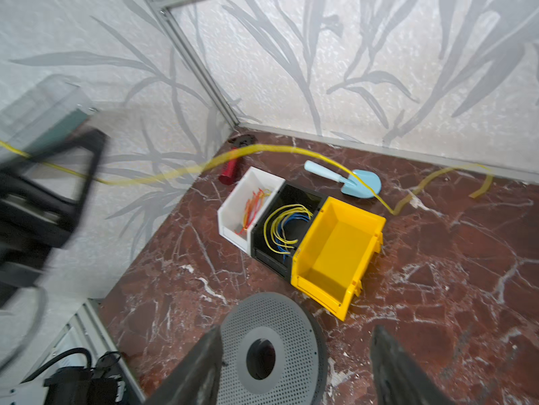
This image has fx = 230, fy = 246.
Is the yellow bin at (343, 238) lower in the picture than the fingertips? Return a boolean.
False.
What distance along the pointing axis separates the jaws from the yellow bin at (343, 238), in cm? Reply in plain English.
For the fingertips to be even with the yellow bin at (343, 238), the arm must advance 35.0 cm.
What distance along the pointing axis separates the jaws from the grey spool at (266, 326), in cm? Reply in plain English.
For the fingertips to be even with the grey spool at (266, 326), the arm must advance 20.5 cm.
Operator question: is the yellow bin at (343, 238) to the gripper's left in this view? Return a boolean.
false
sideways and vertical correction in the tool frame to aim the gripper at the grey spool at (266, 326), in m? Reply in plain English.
In the gripper's own frame, pointing the fingers straight at the grey spool at (266, 326) calls for a shift of 0.043 m to the left and 0.272 m down.
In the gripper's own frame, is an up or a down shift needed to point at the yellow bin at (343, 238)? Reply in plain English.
In the gripper's frame, the vertical direction toward the yellow bin at (343, 238) is down.
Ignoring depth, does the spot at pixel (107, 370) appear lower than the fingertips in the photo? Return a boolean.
True.
